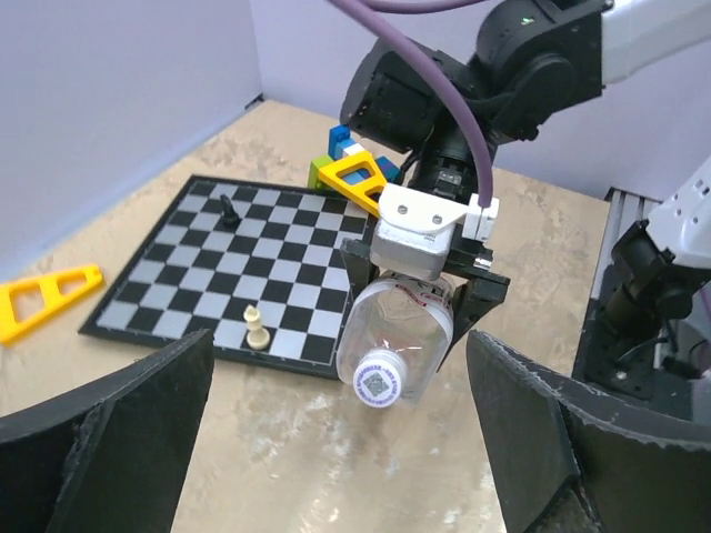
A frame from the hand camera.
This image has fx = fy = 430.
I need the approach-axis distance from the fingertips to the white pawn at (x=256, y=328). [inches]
7.3 in
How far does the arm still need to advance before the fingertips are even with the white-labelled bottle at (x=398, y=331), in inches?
3.3 in
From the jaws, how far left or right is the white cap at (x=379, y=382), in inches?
0.7 in right
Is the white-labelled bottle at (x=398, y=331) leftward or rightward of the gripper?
Right
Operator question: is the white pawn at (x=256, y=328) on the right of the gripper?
No
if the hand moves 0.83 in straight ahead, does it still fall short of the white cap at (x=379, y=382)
Yes
